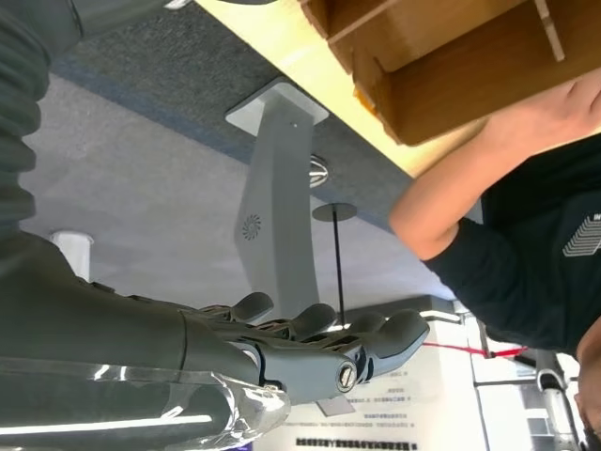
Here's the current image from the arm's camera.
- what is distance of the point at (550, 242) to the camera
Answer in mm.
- 748 mm.
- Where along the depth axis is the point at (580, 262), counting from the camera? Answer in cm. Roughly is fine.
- 74 cm.
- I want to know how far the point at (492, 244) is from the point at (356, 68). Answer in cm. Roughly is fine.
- 54 cm.
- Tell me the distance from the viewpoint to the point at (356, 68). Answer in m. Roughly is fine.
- 0.25 m.
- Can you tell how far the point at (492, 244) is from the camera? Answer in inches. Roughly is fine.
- 27 in.
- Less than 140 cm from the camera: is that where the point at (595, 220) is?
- Yes.
